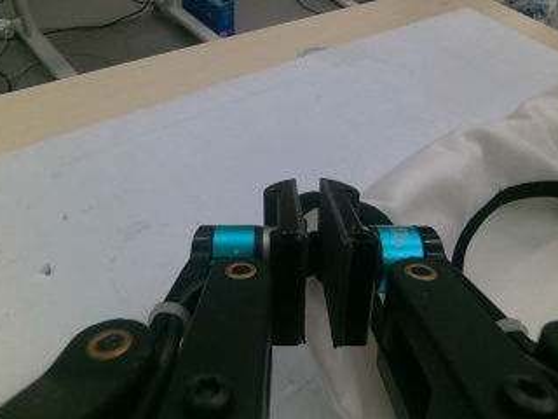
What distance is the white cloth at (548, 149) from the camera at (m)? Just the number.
0.212

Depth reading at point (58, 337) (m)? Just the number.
0.164

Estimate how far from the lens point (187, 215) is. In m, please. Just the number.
0.214

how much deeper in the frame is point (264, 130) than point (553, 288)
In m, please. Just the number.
0.055

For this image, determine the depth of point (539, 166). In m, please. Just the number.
0.208

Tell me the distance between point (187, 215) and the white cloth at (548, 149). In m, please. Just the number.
0.206

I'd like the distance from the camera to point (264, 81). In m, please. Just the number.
0.307

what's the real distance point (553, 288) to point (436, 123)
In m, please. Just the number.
0.146

